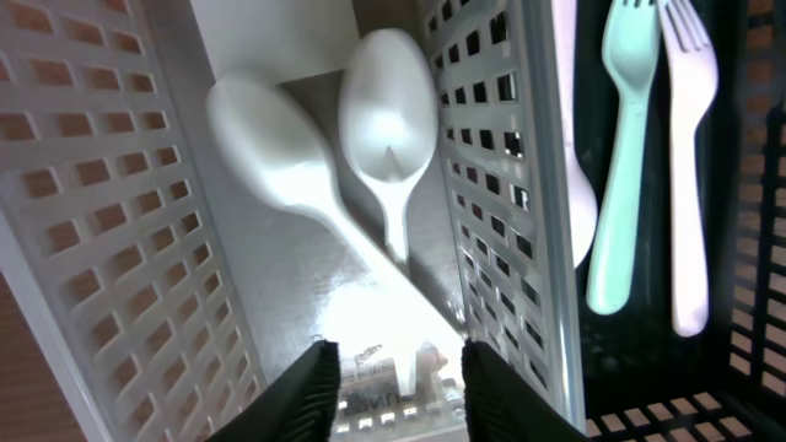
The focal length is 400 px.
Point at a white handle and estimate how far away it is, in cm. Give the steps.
Pixel: (689, 259)
Edges: (671, 229), (701, 228)
Span in the image = √((701 − 671)² + (229 − 228)²) = 30 px
Physical span ≈ 1.3 cm
Depth = focal length × physical span / span in the image = 400 × 1.3 / 30 = 17.3 cm
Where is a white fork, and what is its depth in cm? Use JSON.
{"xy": [689, 44], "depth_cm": 16.0}
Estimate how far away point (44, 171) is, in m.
0.096
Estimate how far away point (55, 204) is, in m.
0.097
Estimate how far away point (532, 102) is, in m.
0.087
